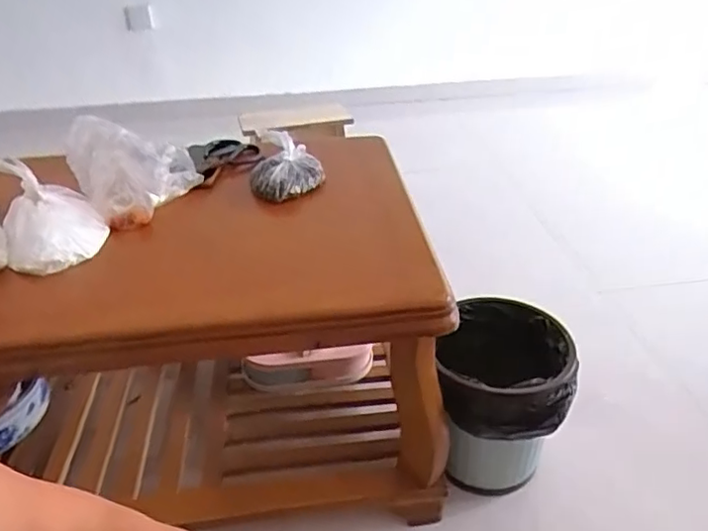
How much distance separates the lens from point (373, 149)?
3.424 ft

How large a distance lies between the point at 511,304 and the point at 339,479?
0.40m

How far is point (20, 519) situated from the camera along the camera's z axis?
0.28 metres

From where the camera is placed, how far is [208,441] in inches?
40.75

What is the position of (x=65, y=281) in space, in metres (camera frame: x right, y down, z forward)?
(-0.373, 0.021, 0.789)

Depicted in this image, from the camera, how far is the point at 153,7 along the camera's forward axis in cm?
224.4

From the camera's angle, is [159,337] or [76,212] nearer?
[159,337]

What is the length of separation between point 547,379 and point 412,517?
0.31 m

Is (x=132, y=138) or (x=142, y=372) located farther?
(x=142, y=372)

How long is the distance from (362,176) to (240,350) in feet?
1.43

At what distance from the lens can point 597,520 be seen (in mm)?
948

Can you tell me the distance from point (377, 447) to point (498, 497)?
8.38 inches

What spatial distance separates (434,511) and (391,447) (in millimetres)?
118

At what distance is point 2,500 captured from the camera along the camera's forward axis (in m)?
0.27

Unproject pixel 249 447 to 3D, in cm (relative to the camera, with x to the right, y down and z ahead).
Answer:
(-17.6, 30.6, 101.6)

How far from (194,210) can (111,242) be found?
130 millimetres

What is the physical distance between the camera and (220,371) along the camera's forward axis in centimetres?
110.1

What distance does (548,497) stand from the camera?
98.7 cm

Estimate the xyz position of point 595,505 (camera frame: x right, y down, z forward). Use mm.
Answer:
(398, 395, 976)

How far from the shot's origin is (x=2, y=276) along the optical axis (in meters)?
0.78

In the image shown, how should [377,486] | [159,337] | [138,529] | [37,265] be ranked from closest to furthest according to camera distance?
1. [138,529]
2. [159,337]
3. [37,265]
4. [377,486]

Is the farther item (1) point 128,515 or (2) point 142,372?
(2) point 142,372

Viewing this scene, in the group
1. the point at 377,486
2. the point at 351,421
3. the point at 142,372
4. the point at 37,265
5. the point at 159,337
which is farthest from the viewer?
the point at 142,372
